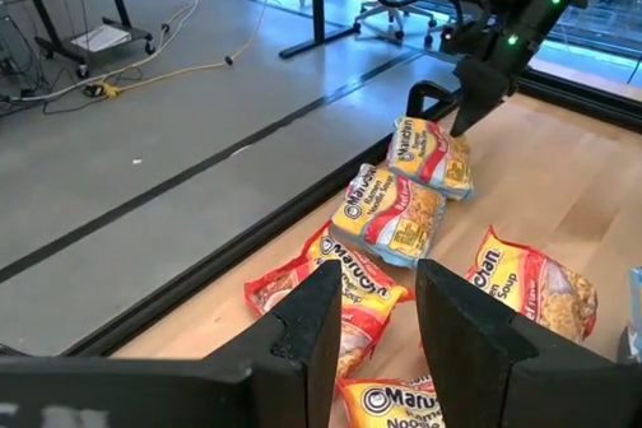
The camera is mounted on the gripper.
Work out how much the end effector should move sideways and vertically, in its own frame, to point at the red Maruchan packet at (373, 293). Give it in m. right: 0.020 m, down: 0.149 m
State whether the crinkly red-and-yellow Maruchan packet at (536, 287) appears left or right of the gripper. right
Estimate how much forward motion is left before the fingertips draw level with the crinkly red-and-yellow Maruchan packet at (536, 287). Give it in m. roughly 0.221 m
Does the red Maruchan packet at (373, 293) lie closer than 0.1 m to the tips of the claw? no
